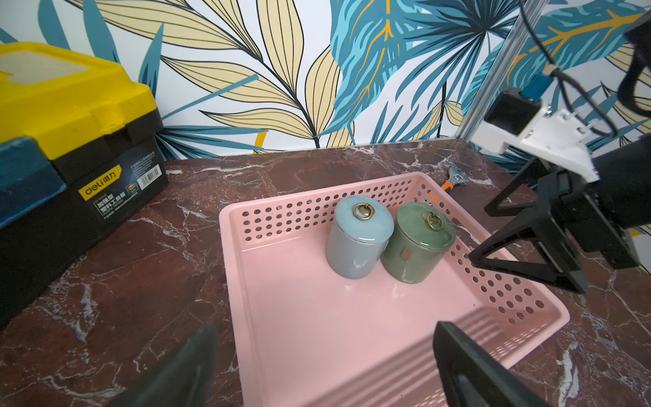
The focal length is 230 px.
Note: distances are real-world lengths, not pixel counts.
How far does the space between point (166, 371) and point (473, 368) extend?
3.66 inches

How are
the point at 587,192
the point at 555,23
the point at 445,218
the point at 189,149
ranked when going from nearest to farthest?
the point at 587,192 → the point at 445,218 → the point at 189,149 → the point at 555,23

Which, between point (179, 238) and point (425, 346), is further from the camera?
point (179, 238)

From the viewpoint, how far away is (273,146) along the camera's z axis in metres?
0.554

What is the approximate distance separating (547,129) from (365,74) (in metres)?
0.423

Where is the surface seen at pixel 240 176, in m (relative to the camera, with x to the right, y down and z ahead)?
(-0.166, -0.048, 0.452)

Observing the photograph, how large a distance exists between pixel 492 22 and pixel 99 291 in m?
0.936

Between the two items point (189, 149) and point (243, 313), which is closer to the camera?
point (243, 313)

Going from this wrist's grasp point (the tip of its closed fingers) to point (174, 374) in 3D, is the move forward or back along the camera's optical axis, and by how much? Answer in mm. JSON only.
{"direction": "back", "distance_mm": 26}

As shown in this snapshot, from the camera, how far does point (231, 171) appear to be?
460mm

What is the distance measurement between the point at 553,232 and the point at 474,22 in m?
0.631

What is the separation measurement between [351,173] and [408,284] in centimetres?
26.0

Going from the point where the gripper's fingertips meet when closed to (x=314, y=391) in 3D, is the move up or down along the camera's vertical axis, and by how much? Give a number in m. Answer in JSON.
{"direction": "down", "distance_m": 0.133}

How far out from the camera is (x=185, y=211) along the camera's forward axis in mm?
373

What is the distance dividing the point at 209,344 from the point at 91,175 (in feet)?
1.012

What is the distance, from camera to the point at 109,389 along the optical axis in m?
0.215

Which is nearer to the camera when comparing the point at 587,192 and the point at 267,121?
the point at 587,192

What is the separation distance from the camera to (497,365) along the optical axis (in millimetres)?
68

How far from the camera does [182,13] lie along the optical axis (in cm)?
35.7

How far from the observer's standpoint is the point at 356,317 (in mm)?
293

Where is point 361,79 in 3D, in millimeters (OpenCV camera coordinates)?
(88, -273, 543)

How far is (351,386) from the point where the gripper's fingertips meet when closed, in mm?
202

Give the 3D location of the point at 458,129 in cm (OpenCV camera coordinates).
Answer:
(46.1, -23.6, 78.8)

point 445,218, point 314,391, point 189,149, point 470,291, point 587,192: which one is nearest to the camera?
point 587,192

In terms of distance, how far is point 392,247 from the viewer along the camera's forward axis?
32.2 centimetres

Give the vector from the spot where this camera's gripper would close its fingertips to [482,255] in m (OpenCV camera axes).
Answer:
(0.156, -0.001, 0.130)

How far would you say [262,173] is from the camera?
46.9cm
